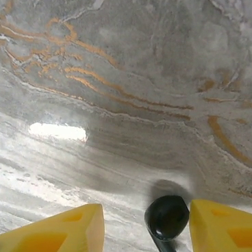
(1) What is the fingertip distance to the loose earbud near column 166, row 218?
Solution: about 0.009 m
